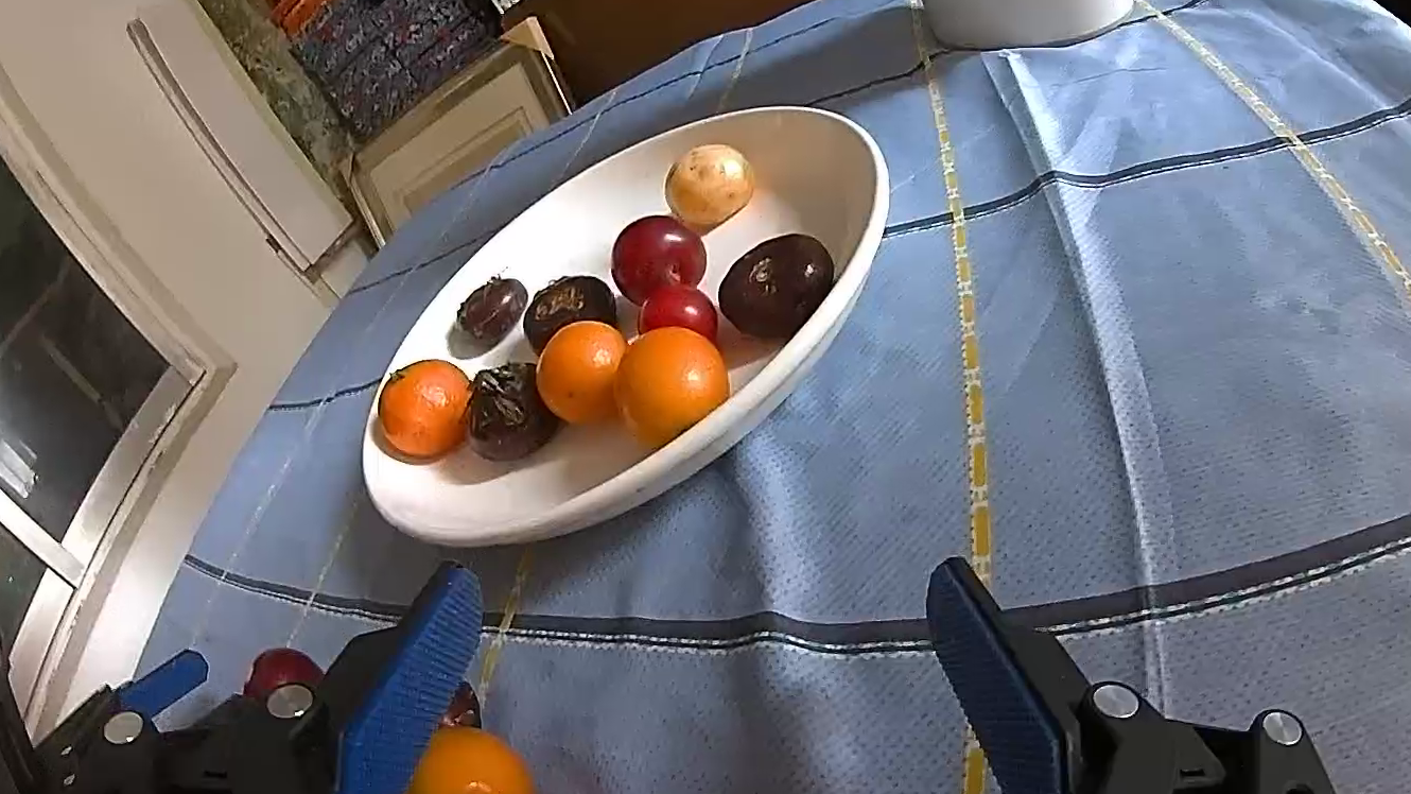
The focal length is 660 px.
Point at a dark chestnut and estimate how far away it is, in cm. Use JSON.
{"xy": [782, 280], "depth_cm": 21.3}
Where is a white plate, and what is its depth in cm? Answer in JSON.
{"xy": [817, 166], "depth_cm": 27.4}
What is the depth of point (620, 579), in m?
0.20
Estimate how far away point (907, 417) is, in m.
0.19
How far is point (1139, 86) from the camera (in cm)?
23.3
